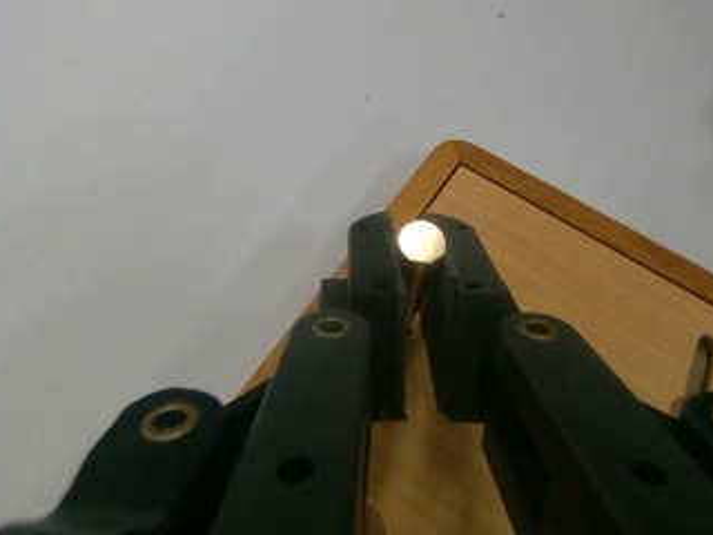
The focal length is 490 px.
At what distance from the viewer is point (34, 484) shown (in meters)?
0.110

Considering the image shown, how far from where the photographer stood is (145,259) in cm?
13.8

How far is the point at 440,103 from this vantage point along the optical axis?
0.179 metres

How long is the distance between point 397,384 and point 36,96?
15.9 cm

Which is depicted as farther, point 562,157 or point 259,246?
point 562,157

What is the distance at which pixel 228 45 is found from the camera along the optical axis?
7.21 inches

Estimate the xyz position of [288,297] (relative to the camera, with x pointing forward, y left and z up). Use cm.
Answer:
(13.7, 1.9, -0.8)

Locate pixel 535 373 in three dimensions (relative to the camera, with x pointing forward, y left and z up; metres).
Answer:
(0.063, -0.024, -0.014)

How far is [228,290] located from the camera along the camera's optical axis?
0.136 m

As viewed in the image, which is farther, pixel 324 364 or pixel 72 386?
pixel 72 386

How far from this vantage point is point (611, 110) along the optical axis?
185 mm

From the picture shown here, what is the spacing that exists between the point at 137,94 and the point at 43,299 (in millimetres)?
78

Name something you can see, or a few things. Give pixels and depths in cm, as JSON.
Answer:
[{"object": "small round-headed brass-coloured metal pin", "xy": [420, 241], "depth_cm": 9.2}]

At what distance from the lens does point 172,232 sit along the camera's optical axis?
14.3 cm

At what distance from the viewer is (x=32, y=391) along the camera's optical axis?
0.119 m

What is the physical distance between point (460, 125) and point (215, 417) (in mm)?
144

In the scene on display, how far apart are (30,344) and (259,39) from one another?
132mm

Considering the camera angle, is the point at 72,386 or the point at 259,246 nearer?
the point at 72,386
